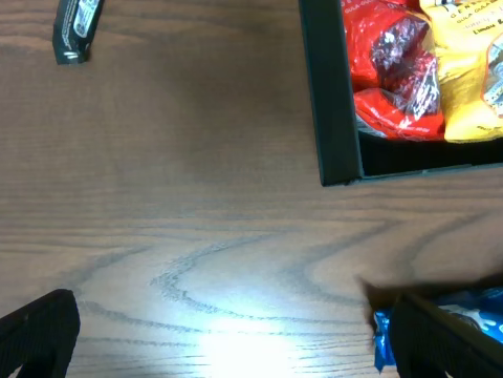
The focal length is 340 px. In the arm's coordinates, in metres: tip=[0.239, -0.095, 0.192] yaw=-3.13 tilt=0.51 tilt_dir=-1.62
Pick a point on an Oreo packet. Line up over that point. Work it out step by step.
Oreo packet: at (75, 24)
Going straight down, the gripper lands at: (221, 241)
Error right in the image ≈ -0.122 m
Error up in the image ≈ 0.179 m
Image right, in the arm's axes = (cos(yaw), sin(yaw)) = (cos(-3.13), sin(-3.13)) = (-1.000, -0.012)
Image up, in the arm's axes = (-sin(yaw), cos(yaw)) = (0.012, -1.000)
Move = error right × image right + error up × image up = -0.122 × (-1.000, -0.012) + 0.179 × (0.012, -1.000) = (0.124, -0.178) m
Target = tip + move = (0.239, -0.095) + (0.124, -0.178) = (0.363, -0.273) m
Length of the move = √(0.124² + (-0.178)²) = 0.217 m
Lined up before the move (within 0.02 m)? 0.217 ≥ 0.02, so no
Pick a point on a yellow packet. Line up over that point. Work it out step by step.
Yellow packet: at (499, 103)
Going straight down, the gripper lands at: (221, 241)
Error right in the image ≈ 0.194 m
Error up in the image ≈ 0.104 m
Image right, in the arm's axes = (cos(yaw), sin(yaw)) = (cos(-3.13), sin(-3.13)) = (-1.000, -0.012)
Image up, in the arm's axes = (-sin(yaw), cos(yaw)) = (0.012, -1.000)
Move = error right × image right + error up × image up = 0.194 × (-1.000, -0.012) + 0.104 × (0.012, -1.000) = (-0.193, -0.106) m
Target = tip + move = (0.239, -0.095) + (-0.193, -0.106) = (0.046, -0.201) m
Length of the move = √((-0.193)² + (-0.106)²) = 0.220 m
Lined up before the move (within 0.02 m)? 0.220 ≥ 0.02, so no
